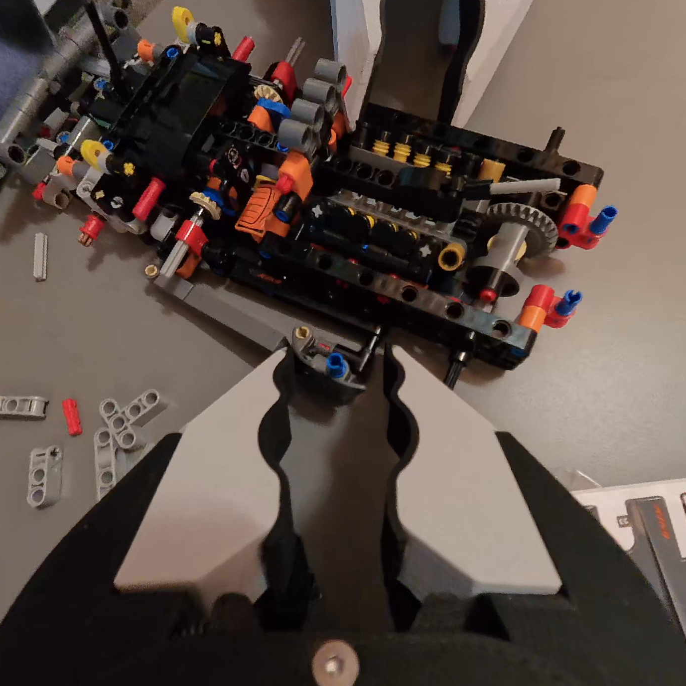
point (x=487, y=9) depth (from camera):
15 centimetres
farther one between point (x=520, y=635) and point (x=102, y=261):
point (x=102, y=261)
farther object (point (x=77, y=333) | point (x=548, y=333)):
point (x=77, y=333)
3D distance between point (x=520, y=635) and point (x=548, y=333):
12 centimetres
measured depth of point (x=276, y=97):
17 centimetres
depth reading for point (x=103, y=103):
18 centimetres
